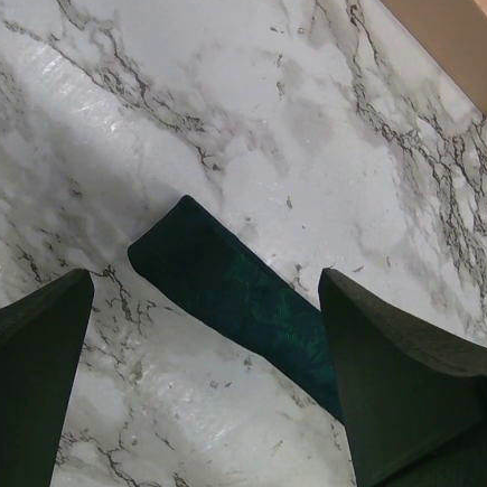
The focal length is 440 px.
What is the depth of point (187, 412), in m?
0.212
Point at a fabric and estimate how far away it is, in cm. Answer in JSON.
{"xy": [190, 256], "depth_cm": 20.0}
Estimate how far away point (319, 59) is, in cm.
20.8
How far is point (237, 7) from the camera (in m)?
0.192
